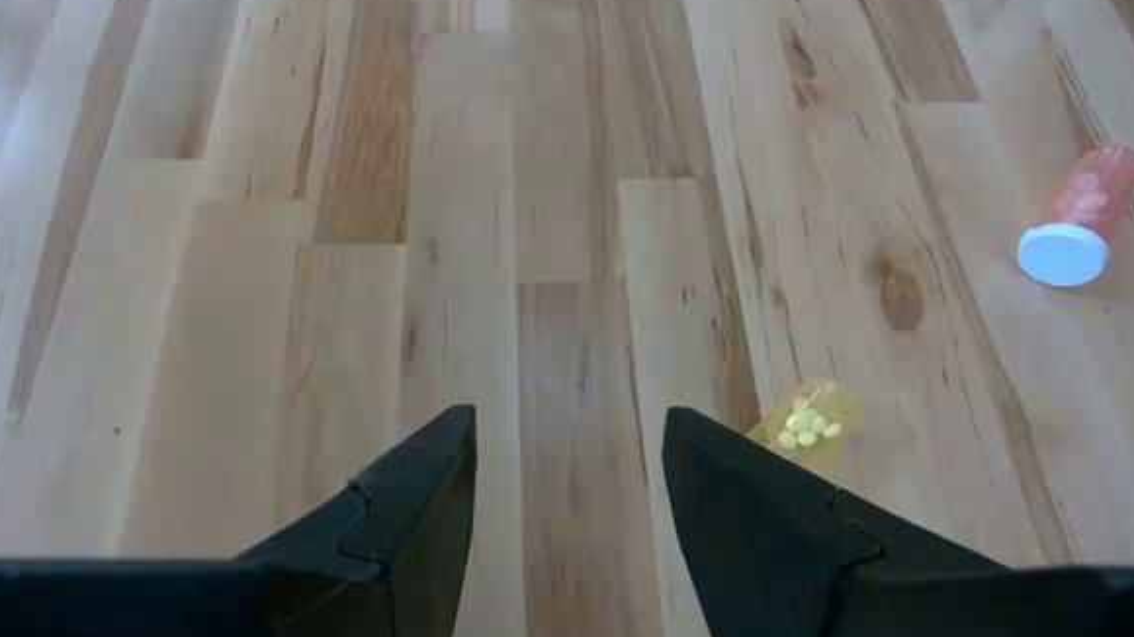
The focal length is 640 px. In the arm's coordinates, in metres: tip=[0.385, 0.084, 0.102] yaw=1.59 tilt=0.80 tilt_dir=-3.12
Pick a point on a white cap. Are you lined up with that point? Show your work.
White cap: at (1064, 253)
Going straight down, the gripper lands at: (557, 533)
Gap right in the picture ≈ 0.198 m
Gap up in the picture ≈ 0.099 m
Picture right, in the arm's axes = (cos(yaw), sin(yaw)) = (cos(1.59), sin(1.59)) = (-0.019, 1.000)
Picture up, in the arm's axes = (-sin(yaw), cos(yaw)) = (-1.000, -0.019)
Move = gap right × picture right + gap up × picture up = 0.198 × (-0.019, 1.000) + 0.099 × (-1.000, -0.019) = (-0.103, 0.196) m
Goal = tip + move = (0.385, 0.084) + (-0.103, 0.196) = (0.282, 0.280) m
Distance to move = √((-0.103)² + 0.196²) = 0.221 m
Lined up (within 0.02 m)? 0.221 ≥ 0.02, so no
